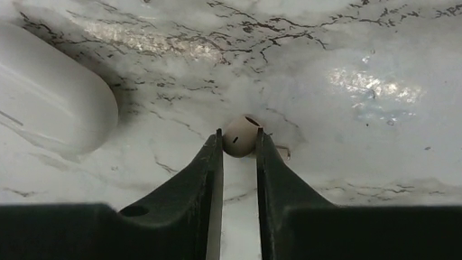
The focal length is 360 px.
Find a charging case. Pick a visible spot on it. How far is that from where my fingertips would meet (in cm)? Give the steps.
Where the fingertips would meet: at (241, 142), depth ~ 14.9 cm
Charging case: at (22, 82), depth ~ 13.0 cm
Ahead = object depth - fingertip depth = 13.0 - 14.9 = -1.9 cm
Right of the fingertips ~ -8.1 cm
Down from the fingertips ~ -2.5 cm
Distance = sqrt(ahead**2 + right**2 + down**2) = sqrt((-1.9)**2 + (-8.1)**2 + (-2.5)**2) = 8.7 cm
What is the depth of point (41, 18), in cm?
14.3
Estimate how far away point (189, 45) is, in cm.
14.3
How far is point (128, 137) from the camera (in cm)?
16.4
